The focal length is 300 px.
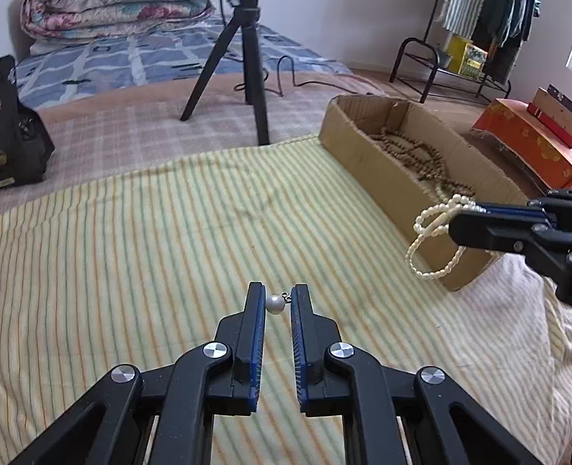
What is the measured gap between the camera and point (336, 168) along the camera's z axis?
1.119 feet

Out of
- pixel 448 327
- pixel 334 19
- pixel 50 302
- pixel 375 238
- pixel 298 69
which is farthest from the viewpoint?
pixel 334 19

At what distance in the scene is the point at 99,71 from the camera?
48.8 cm

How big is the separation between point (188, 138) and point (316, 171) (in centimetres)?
16.1

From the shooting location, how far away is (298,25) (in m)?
1.493

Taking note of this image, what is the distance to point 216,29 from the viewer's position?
2.972 ft

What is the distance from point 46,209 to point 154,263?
5.44 inches

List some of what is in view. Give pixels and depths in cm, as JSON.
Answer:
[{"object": "striped bedsheet", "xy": [81, 279], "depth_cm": 19.0}, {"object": "single pearl earring", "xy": [274, 303], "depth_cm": 12.2}]

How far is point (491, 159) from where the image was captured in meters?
1.306

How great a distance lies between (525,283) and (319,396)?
1.124 ft

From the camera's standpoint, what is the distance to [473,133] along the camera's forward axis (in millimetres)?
1445

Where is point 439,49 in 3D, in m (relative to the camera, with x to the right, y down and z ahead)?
(1.075, -1.227, 1.554)

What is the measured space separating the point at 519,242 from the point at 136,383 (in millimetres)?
151

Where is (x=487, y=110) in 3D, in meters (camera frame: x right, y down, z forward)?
(1.161, -0.672, 1.308)

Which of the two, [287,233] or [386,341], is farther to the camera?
[287,233]

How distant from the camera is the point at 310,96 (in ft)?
1.593

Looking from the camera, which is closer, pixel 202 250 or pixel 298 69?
pixel 202 250

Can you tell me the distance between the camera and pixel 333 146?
34.4cm
